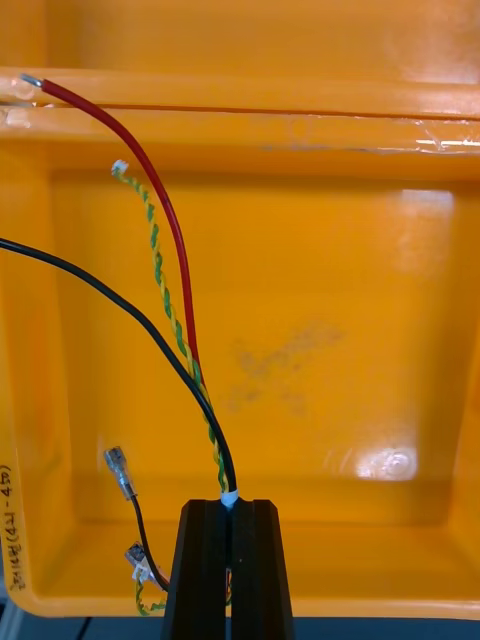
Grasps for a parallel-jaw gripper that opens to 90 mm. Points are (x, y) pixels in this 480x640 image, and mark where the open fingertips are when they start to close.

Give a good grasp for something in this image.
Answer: [[100, 164], [150, 108]]

